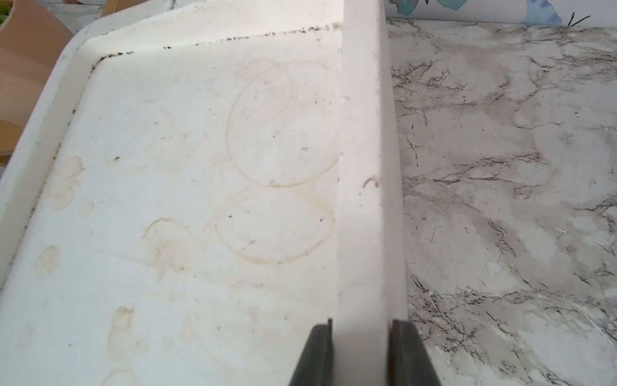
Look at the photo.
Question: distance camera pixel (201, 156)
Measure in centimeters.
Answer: 14.7 centimeters.

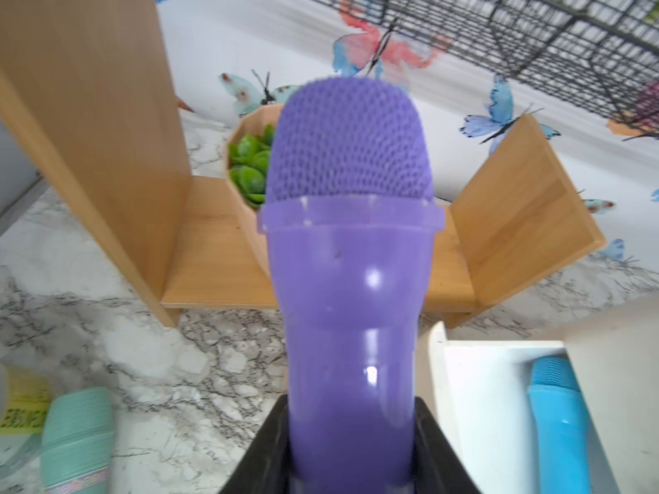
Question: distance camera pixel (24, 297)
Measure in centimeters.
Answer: 31.5 centimeters.

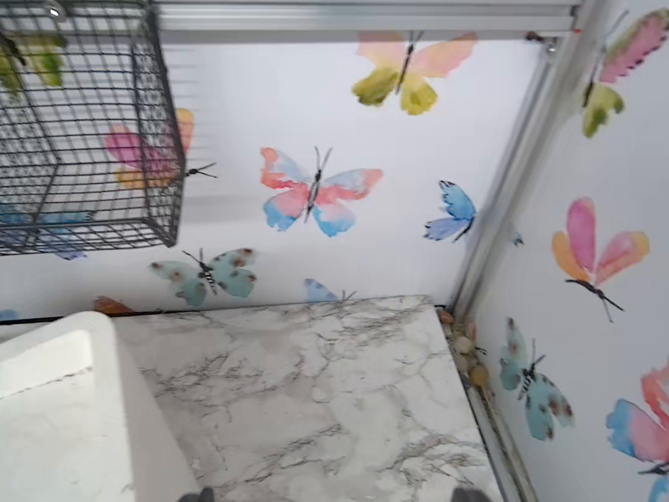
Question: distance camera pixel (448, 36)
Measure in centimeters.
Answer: 40.7 centimeters.

